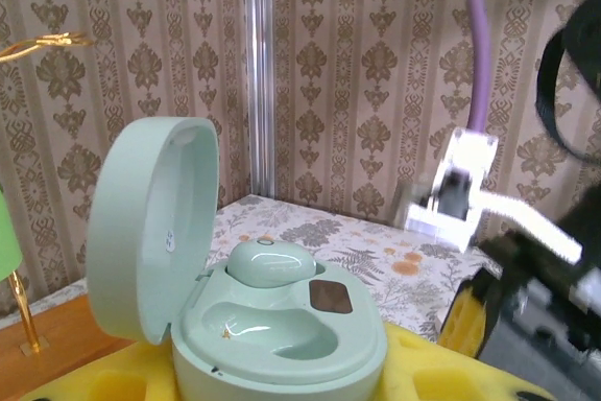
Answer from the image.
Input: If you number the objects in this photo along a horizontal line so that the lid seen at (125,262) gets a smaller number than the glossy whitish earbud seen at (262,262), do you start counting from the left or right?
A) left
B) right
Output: A)
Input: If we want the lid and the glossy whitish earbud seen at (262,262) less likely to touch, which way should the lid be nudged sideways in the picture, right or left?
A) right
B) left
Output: B)
